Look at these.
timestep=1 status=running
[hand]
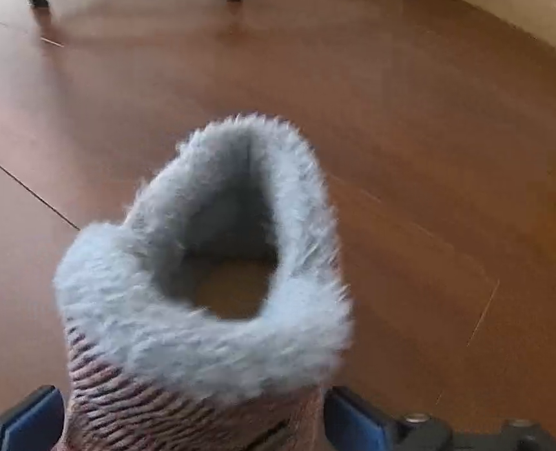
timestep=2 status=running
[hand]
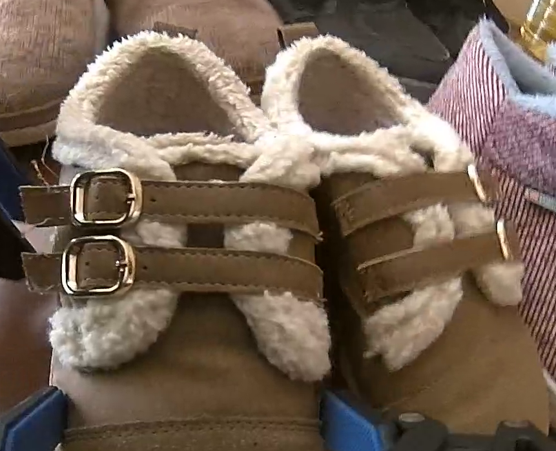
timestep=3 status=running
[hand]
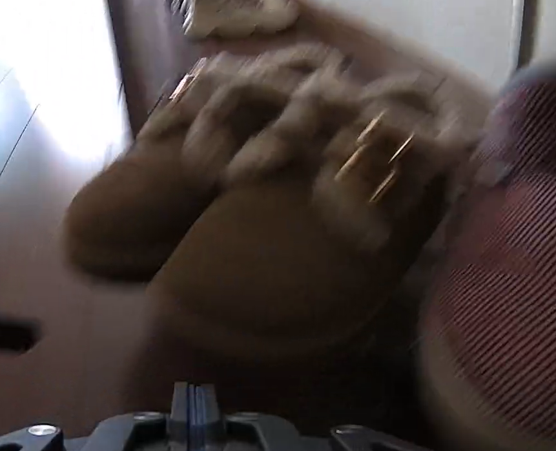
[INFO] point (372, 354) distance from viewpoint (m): 0.241
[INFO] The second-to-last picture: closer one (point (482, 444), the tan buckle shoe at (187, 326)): point (482, 444)
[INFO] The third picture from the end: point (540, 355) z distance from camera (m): 0.269
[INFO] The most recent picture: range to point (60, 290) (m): 0.278
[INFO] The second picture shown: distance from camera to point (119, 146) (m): 0.126
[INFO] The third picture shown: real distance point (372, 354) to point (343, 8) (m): 0.842
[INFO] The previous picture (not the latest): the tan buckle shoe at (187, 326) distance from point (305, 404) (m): 0.037
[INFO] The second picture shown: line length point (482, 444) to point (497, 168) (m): 0.177
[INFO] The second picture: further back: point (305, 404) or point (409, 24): point (409, 24)
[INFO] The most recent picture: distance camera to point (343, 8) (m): 0.911
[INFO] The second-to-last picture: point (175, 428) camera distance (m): 0.104
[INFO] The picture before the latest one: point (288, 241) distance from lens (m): 0.127
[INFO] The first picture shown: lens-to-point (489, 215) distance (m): 0.339
